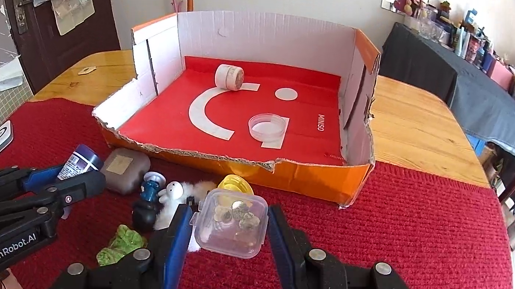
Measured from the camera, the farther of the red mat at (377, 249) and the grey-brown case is the grey-brown case.
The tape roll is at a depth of 11.8 inches.
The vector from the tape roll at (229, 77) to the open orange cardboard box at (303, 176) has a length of 7.6 inches.
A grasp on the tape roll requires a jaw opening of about 1.6 inches.
